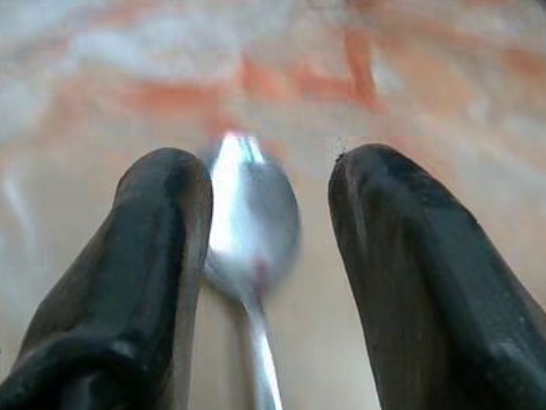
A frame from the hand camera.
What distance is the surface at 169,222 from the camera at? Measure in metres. 0.068 m
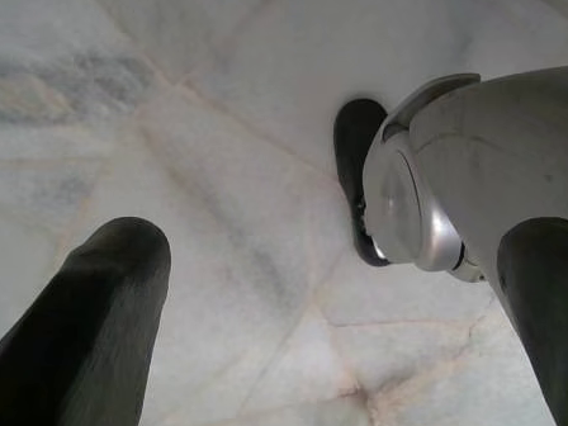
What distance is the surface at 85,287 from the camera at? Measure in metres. 0.074 m
